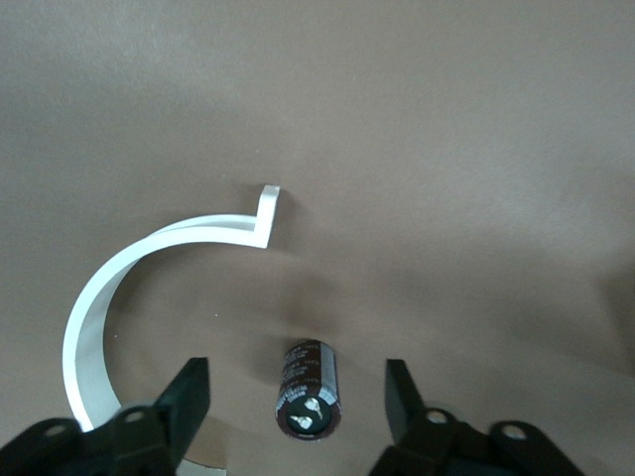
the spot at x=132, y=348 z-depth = 21.0 cm
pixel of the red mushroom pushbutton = not in frame
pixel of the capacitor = x=308, y=390
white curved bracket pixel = x=90, y=309
